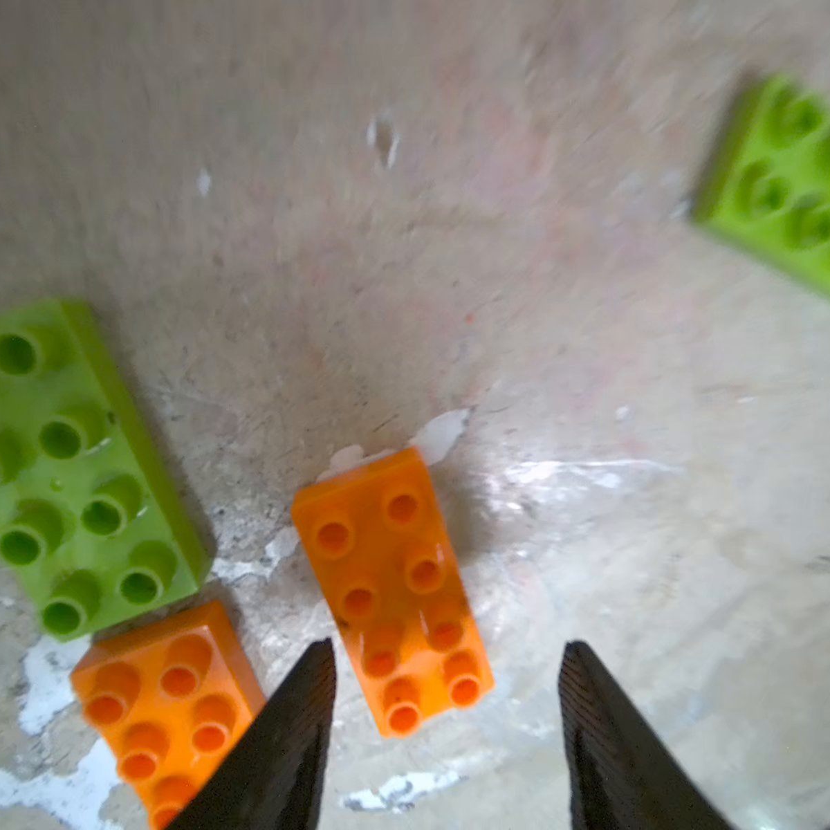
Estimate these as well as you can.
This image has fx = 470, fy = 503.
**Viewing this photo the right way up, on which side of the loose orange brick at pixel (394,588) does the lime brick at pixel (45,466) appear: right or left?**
left

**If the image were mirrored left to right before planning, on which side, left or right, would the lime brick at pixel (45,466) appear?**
right

